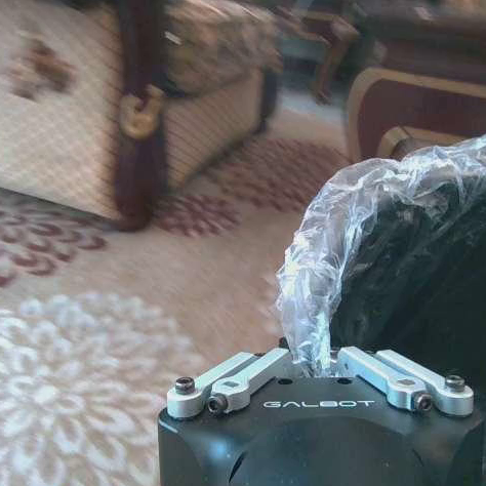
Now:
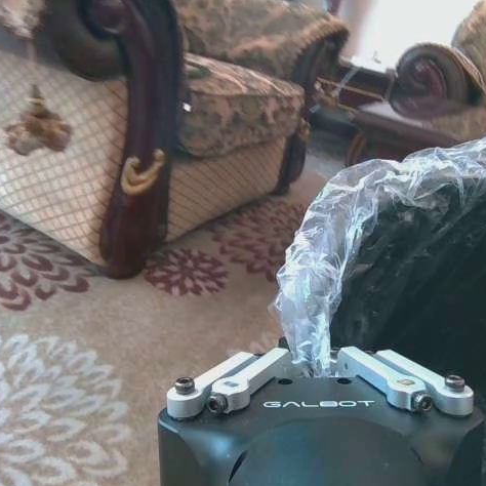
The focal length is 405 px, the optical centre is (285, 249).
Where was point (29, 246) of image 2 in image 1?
[30, 216]
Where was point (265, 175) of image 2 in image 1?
[247, 113]
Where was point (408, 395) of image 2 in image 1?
moved
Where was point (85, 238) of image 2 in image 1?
[95, 191]
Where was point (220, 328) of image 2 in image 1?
[250, 259]
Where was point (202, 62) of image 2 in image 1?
out of view
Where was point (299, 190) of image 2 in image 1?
[278, 126]
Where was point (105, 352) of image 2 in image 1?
[149, 296]
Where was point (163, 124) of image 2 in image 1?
[154, 57]
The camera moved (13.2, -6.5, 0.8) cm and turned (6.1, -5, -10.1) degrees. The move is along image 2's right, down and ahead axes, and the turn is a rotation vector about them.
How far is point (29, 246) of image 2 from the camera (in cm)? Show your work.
In image 1: (30, 216)
Lens distortion: small
Corrected for the turn = (30, 216) rotated by (-6.1, 5, 10.1) degrees = (84, 221)
Disparity in x = 84 − 29 = 55 px
Pixels from centre = 84 − 285 = -201 px
Depth = (focal length × move right − pixels from centre × move ahead) ÷ disparity = (405 × 13.2 − (-201) × 0.8) ÷ 55 = (5346 − (-160.8)) ÷ 55 = 5506.8 ÷ 55 = 100.1 cm
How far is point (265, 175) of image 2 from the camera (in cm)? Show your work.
In image 1: (247, 113)
Lens distortion: small
Corrected for the turn = (247, 113) rotated by (-6.1, 5, 10.1) degrees = (303, 158)
Disparity in x = 303 − 265 = 38 px
Pixels from centre = 303 − 285 = 18 px
Depth = (focal length × move right − pixels from centre × move ahead) ÷ disparity = (405 × 13.2 − 18 × 0.8) ÷ 38 = (5346 − 14.4) ÷ 38 = 5331.6 ÷ 38 = 140.3 cm
